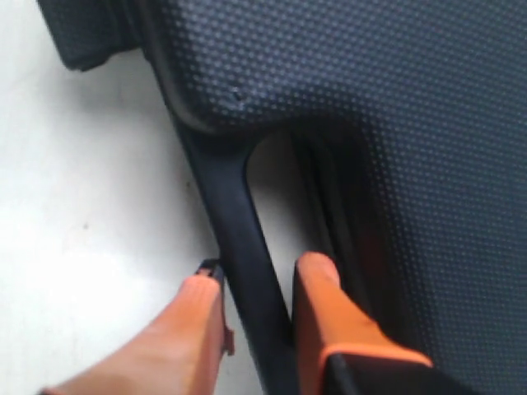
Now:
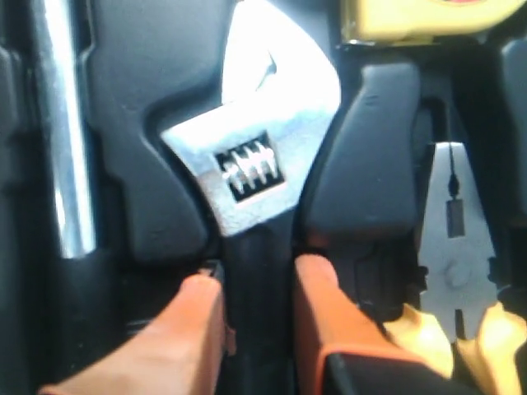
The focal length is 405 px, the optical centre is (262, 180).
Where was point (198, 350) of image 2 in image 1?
on the gripper
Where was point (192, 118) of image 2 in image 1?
out of view
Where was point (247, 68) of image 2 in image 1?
out of view
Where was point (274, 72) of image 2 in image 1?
out of view
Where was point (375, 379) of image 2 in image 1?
on the gripper
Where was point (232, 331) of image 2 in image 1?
moved
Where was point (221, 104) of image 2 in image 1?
out of view
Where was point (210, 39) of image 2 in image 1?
out of view
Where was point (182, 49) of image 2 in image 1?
out of view
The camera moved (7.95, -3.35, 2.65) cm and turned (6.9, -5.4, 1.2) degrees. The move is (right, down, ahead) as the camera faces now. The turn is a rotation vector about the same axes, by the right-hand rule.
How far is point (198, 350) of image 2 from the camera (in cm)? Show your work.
In image 1: it moves with the camera, so can't triangulate
Estimated depth ≈ 7.3 cm
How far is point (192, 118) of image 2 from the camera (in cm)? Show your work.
In image 1: out of view, so can't triangulate
Estimated depth ≈ 9.8 cm
